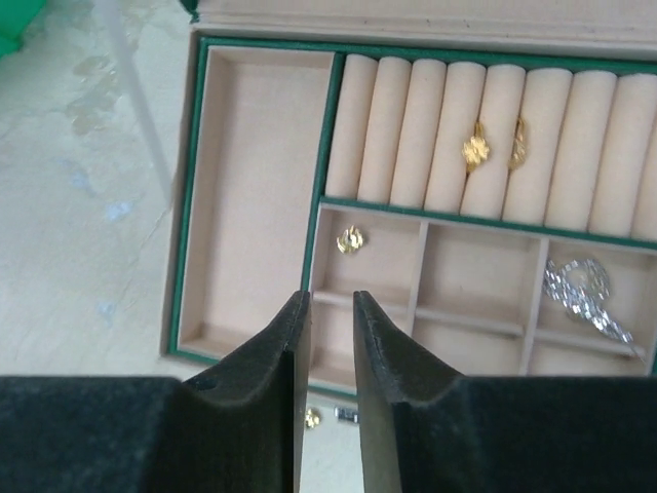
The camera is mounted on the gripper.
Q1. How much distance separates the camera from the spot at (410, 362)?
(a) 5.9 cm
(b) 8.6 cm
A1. (b)

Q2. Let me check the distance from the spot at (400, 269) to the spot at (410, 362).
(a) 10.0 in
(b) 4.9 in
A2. (b)

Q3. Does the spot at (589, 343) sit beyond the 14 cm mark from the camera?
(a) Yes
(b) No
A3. (a)

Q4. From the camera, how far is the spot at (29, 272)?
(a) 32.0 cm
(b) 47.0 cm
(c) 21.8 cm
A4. (a)

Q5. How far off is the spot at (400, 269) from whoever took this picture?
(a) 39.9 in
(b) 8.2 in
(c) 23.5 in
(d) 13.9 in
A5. (b)

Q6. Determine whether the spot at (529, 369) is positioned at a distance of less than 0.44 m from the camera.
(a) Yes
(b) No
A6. (a)

